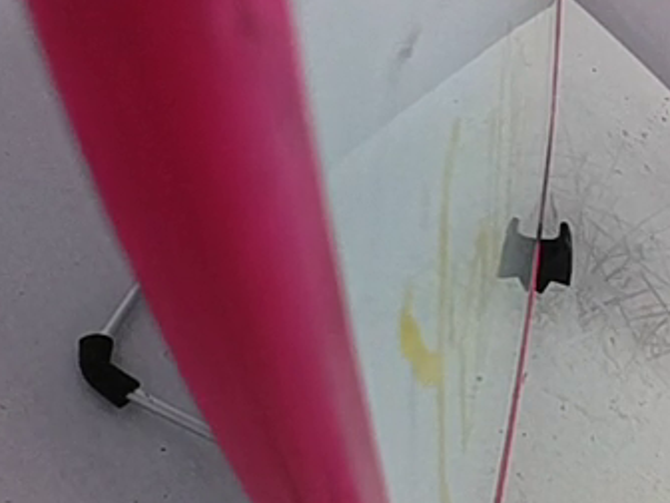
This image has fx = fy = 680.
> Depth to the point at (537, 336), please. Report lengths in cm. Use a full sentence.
The point at (537, 336) lies at roughly 31.0cm from the camera.
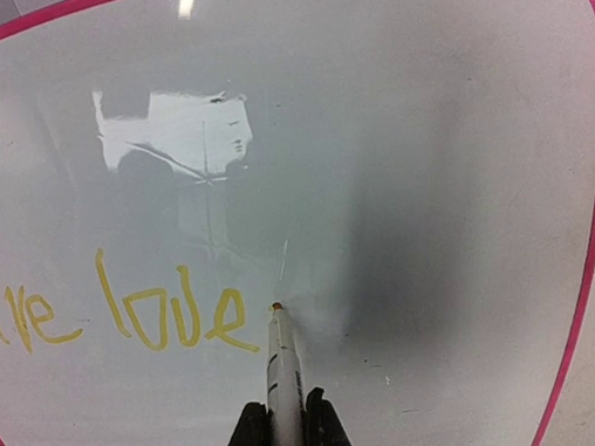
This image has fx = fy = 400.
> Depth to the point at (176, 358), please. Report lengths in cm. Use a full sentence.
The point at (176, 358) lies at roughly 16.7cm from the camera.
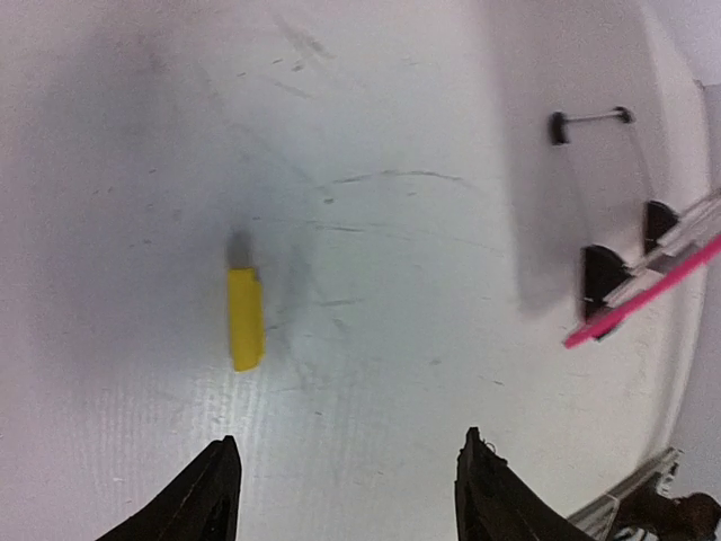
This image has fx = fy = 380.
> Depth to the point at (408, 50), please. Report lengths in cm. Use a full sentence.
The point at (408, 50) lies at roughly 18.2cm from the camera.
